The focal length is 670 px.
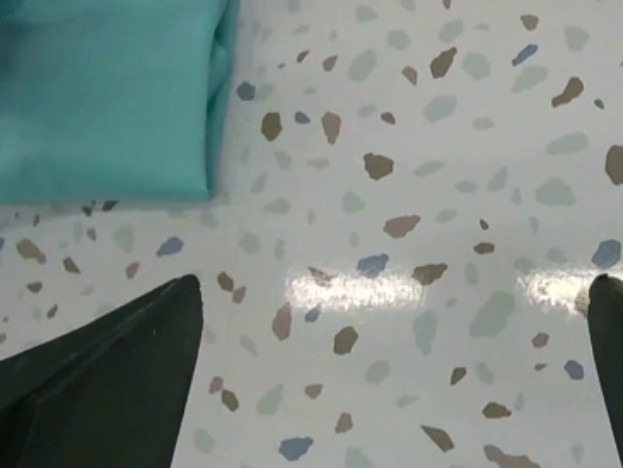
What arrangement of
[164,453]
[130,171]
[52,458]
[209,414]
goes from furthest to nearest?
[130,171], [209,414], [164,453], [52,458]

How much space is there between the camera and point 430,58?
37.3cm

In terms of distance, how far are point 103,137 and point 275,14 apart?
13.3cm

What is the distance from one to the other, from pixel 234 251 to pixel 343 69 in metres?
0.125

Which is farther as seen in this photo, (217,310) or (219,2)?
(219,2)

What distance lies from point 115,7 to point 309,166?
0.180 metres

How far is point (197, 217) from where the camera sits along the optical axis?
0.420 metres

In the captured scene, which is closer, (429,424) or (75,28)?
(429,424)

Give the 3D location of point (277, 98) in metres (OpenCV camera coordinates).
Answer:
(-0.020, -0.083, 0.415)

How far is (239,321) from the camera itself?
15.29 inches

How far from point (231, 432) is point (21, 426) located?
30.2cm

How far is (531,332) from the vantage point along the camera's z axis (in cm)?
31.3

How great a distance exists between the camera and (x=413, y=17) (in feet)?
1.260

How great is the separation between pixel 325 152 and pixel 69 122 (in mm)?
173

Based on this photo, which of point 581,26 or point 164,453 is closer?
point 164,453

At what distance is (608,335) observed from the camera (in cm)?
12.9

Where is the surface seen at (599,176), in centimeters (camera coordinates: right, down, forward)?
(14.1, -2.8, 31.4)

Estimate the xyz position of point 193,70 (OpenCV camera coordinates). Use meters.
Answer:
(-0.071, -0.100, 0.421)

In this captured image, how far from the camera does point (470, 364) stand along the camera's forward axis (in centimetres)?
32.3

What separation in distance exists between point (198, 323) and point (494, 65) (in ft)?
0.857

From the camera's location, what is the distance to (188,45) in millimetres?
428

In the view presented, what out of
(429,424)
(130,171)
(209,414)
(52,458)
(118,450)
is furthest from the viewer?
(130,171)

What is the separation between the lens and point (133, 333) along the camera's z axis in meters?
0.117
